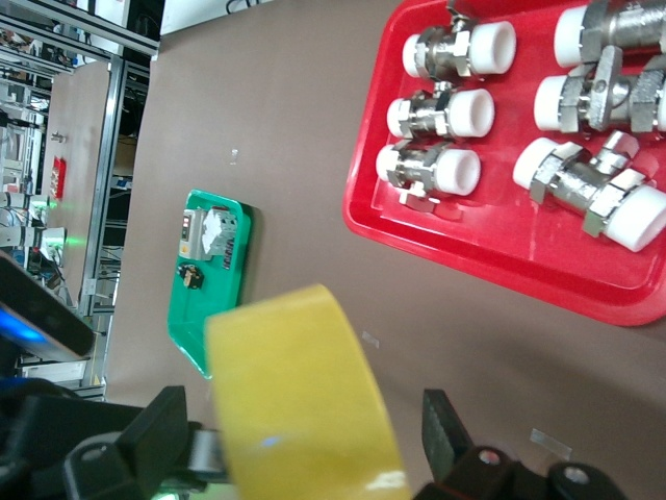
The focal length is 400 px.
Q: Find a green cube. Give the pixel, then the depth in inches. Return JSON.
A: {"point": null, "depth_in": null}
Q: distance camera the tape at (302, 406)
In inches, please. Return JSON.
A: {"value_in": 5.5}
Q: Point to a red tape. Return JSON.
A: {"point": null}
